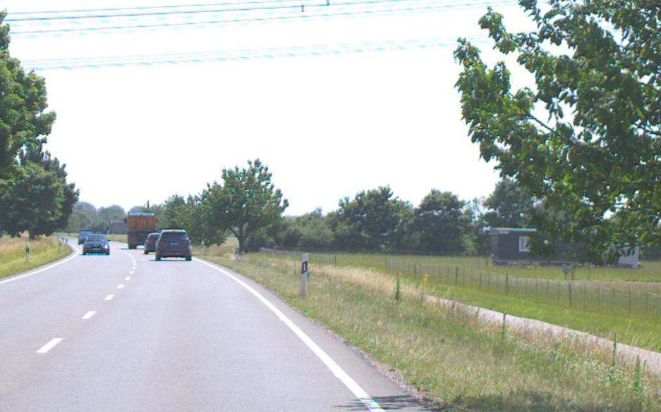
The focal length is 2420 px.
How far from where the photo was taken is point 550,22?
21.3 m

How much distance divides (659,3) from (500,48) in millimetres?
2941

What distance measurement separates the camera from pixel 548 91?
895 inches

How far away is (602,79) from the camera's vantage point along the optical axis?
21.1m

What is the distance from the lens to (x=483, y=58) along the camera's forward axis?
22508 millimetres

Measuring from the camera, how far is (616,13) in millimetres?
21754

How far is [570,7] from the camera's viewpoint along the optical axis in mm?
21511

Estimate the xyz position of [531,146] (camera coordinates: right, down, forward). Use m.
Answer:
(1.75, -0.52, 21.17)

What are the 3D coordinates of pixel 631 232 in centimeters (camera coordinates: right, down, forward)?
(288, 25, 2332)

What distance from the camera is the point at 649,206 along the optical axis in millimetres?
22648

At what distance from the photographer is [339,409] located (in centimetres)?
2026

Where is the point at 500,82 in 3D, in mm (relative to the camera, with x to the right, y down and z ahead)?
(1539, -1118, 22050)

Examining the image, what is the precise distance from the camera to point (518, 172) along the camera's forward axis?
2185 cm
